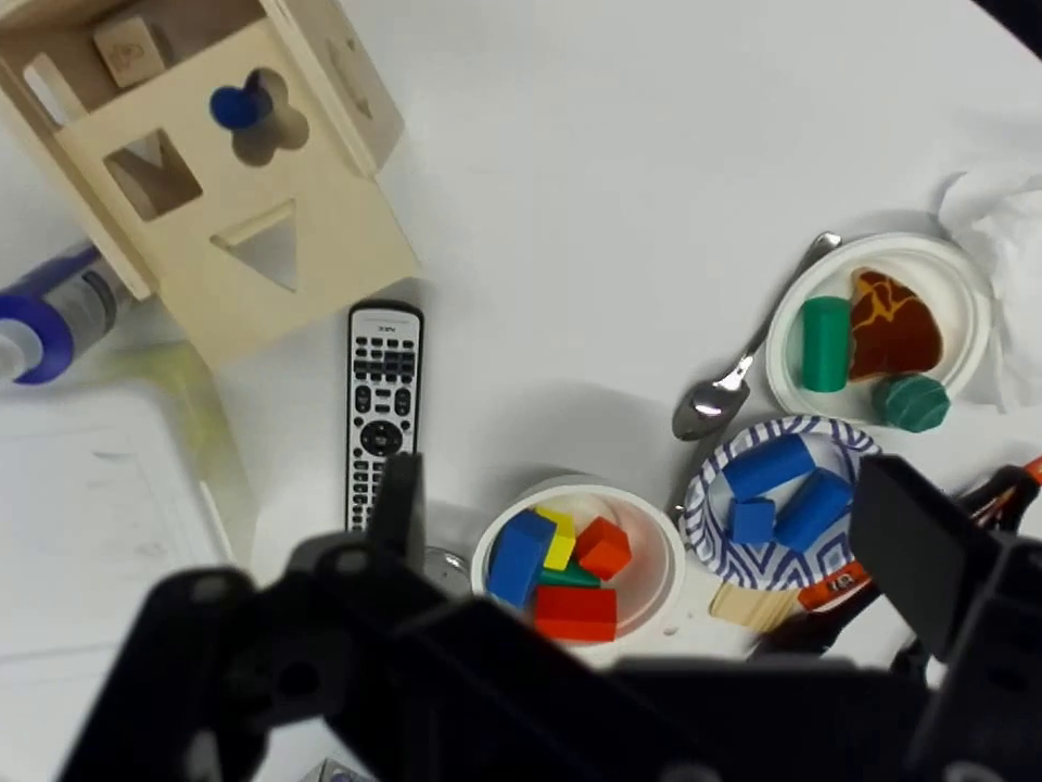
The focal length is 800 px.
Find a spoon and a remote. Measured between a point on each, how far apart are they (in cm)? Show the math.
Spoon: at (714, 404), depth ≈ 57.6 cm
Remote: at (384, 379), depth ≈ 54.3 cm
Difference across the image ≈ 23.5 cm
Depth difference = 57.6 - 54.3 = 3.3 cm
Total distance = √(difference across the image² + depth difference²) = √(23.5² + 3.3²) = 23.7 cm
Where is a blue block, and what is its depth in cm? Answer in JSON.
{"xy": [520, 557], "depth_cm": 55.7}
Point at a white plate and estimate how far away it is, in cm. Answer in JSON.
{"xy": [971, 326], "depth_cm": 55.0}
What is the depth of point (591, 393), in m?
0.57
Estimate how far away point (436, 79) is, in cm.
48.2
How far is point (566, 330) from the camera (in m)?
0.55
